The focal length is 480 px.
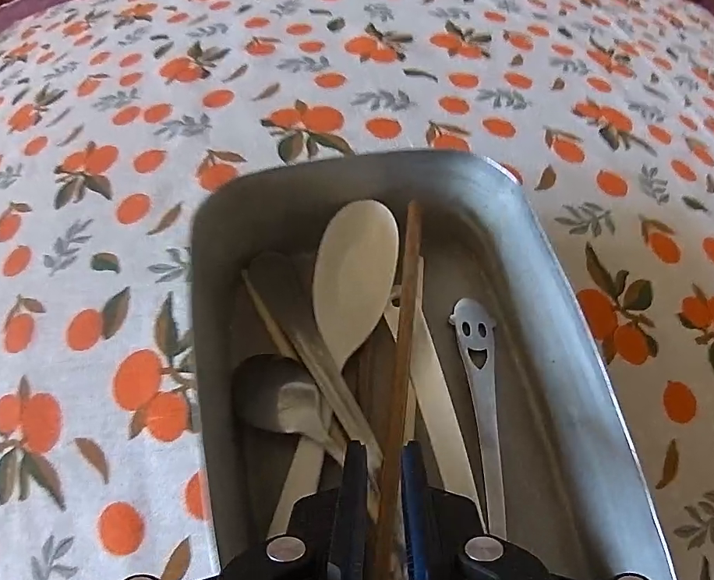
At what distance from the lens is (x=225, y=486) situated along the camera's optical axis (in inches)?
5.22

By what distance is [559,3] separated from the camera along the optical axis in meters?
0.411

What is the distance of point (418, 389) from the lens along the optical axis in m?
0.160

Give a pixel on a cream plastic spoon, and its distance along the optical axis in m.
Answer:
(355, 275), 0.189 m

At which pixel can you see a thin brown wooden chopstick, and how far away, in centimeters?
[404,353], 16.8 centimeters

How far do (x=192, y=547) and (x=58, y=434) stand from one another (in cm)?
7.9

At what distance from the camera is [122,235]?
0.229 meters

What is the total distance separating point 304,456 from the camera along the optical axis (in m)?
0.156

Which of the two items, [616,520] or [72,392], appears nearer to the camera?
[616,520]

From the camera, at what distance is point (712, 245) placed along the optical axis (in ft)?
0.764

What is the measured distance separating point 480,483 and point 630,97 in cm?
32.2

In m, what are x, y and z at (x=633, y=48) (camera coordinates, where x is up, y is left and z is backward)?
(0.244, -0.262, -0.368)

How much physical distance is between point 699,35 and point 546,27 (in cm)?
28.3

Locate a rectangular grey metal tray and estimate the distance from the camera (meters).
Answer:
(550,306), 0.161 meters

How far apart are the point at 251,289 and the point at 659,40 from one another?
499 mm

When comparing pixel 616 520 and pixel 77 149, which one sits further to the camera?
pixel 77 149

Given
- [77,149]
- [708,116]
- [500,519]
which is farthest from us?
[708,116]

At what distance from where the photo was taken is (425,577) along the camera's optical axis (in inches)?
2.79

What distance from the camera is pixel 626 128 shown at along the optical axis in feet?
0.946

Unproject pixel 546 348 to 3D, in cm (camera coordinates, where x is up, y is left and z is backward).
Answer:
(-2.1, -7.1, -17.1)

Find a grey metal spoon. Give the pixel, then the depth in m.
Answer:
(270,392), 0.173 m
